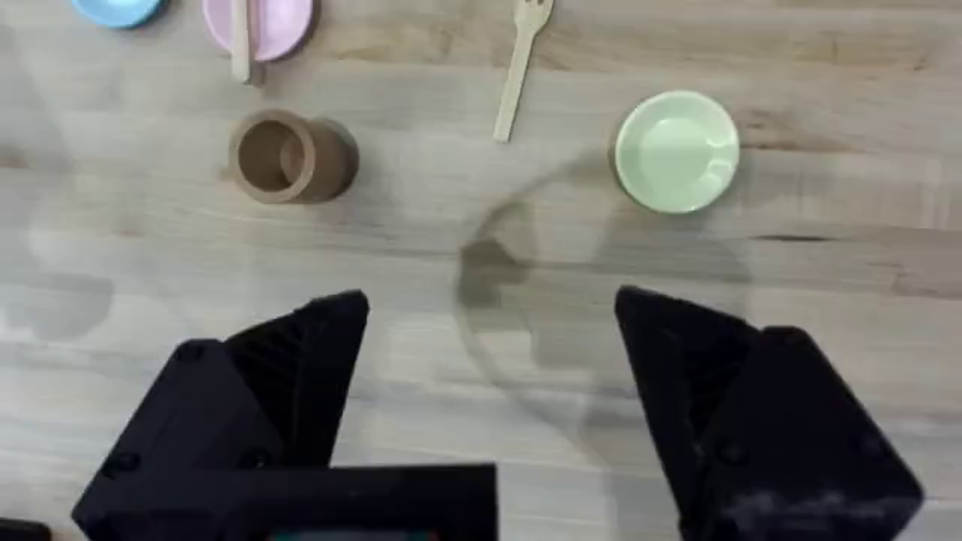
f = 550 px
- the green plate near (677, 148) measured width (cm): 7.9
- depth of the green plate near (677, 148) (cm): 36.7
